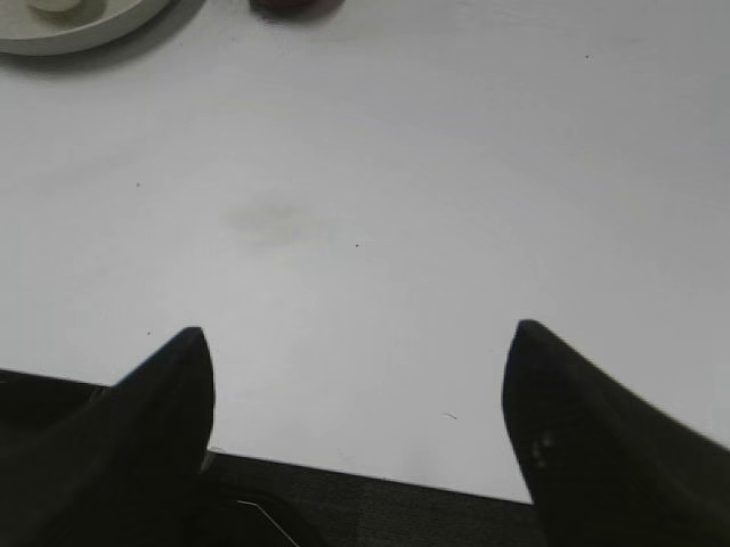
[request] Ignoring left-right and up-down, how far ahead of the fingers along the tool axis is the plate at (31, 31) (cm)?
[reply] Estimated 30.9 cm.
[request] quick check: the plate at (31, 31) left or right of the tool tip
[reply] My answer: left.
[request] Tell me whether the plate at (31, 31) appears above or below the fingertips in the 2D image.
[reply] In the 2D image, the plate at (31, 31) is above the fingertips.
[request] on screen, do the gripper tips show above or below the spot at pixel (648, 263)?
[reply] The gripper tips appear below the spot at pixel (648, 263) in the image.
